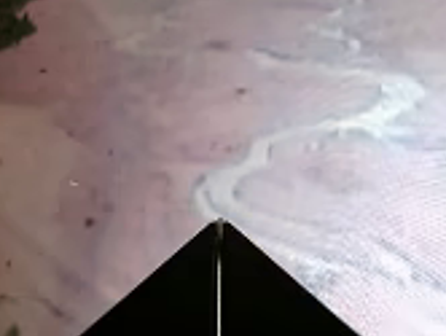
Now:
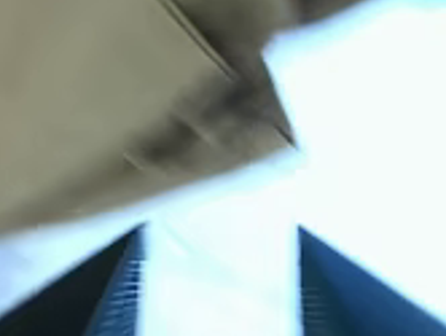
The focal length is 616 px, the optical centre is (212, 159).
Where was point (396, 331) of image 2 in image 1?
on the gripper
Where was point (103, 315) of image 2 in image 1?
on the gripper
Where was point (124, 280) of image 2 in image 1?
on the gripper
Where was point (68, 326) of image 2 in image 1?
on the gripper
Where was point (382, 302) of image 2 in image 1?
on the gripper
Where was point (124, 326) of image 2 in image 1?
on the gripper
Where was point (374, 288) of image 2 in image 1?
on the gripper
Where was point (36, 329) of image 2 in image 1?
on the gripper
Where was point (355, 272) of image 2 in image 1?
on the gripper
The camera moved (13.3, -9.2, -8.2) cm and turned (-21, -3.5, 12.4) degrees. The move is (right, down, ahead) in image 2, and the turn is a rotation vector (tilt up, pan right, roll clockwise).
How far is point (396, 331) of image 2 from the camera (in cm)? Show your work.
Match in image 1: it moves with the camera, so can't triangulate
Estimated depth ≈ 10.7 cm
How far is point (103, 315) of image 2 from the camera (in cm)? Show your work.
Match in image 1: it moves with the camera, so can't triangulate
Estimated depth ≈ 12.0 cm
